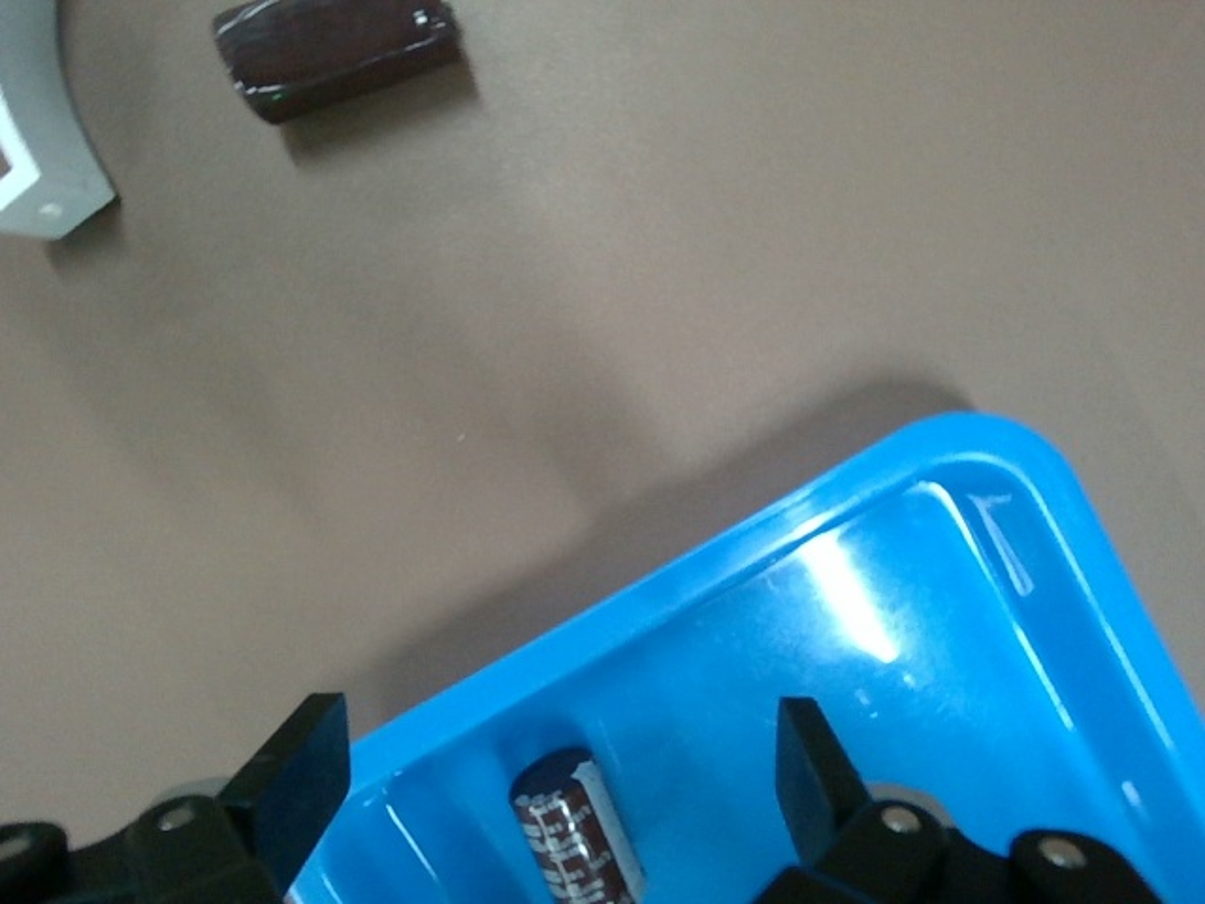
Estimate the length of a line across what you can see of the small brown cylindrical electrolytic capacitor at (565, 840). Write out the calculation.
Actual size ≈ 2.7 cm
Endpoints: (535, 854), (616, 819)
Apparent size = √((616 - 535)² + (854 - 819)²) = 88 px
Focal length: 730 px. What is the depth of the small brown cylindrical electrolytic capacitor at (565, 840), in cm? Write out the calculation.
Distance from the camera = focal length · actual size / apparent size = 730 · 2.7 / 88 = 22.4 cm
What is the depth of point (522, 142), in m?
0.223
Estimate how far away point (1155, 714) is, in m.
0.212
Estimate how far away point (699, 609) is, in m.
0.238
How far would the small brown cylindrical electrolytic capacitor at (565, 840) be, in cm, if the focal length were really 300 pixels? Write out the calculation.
Distance from the camera = focal length · actual size / apparent size = 300 · 2.7 / 88 = 9.2 cm
